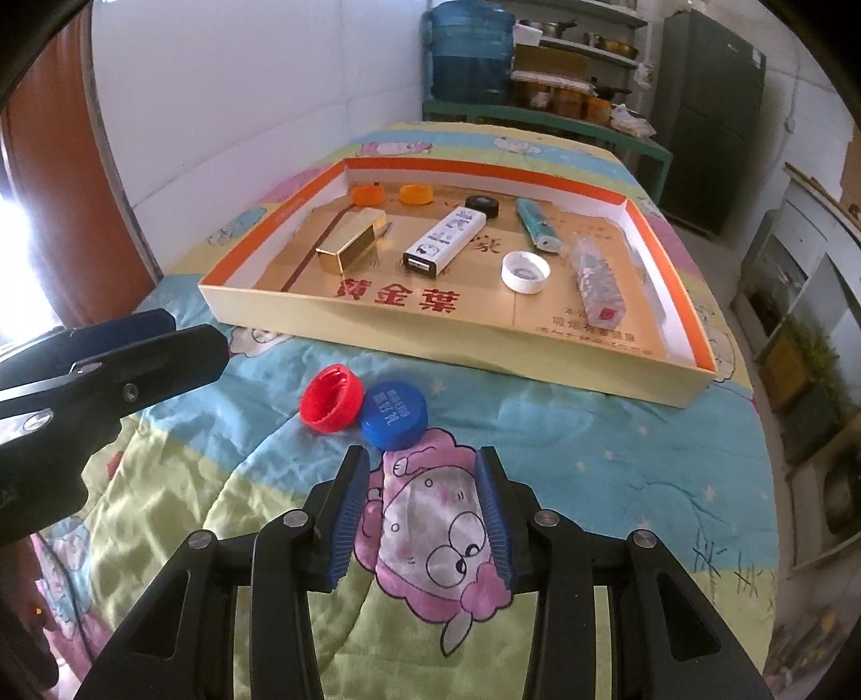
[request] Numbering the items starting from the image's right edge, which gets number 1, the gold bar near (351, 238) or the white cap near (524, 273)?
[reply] the white cap
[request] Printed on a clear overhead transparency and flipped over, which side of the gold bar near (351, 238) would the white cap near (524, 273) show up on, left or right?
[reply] left
